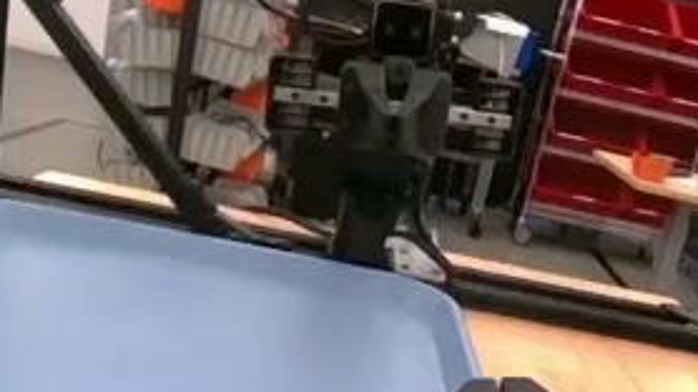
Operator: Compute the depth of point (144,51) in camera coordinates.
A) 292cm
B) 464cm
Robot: A)
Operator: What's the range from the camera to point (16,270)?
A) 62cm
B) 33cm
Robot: A)
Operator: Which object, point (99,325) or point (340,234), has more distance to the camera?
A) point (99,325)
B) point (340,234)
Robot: B)
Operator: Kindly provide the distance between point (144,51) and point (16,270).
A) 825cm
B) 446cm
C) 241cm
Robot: C)
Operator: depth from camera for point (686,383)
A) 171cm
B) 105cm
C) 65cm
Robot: C)
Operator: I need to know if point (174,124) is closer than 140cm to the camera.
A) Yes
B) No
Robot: B)
